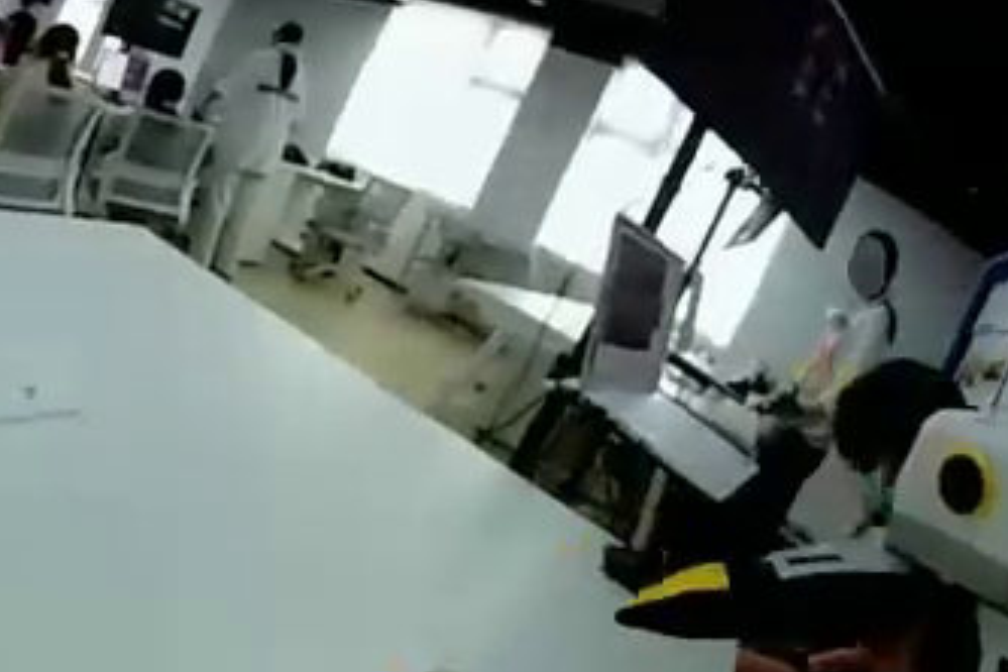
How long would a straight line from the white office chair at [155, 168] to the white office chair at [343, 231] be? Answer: around 78.1 inches
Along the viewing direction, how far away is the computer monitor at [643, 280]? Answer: around 36.5 inches
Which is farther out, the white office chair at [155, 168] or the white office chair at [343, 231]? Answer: the white office chair at [343, 231]
